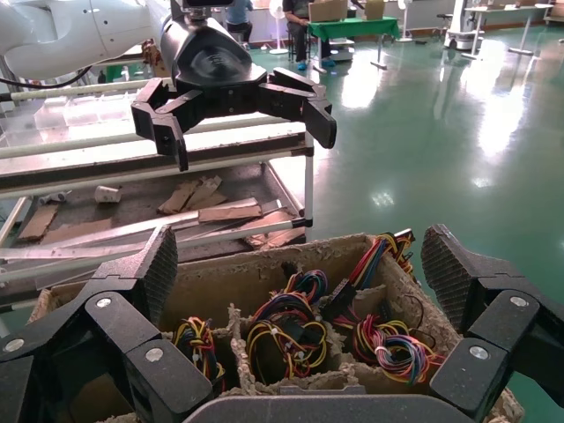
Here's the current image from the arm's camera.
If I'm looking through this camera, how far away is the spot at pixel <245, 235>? 53.4 in.
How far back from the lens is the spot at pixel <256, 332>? 15.1 in.
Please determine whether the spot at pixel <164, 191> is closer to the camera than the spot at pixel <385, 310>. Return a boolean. False
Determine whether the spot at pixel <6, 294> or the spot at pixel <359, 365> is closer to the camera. The spot at pixel <359, 365>.
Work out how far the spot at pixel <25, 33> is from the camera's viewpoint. 18.2 in.
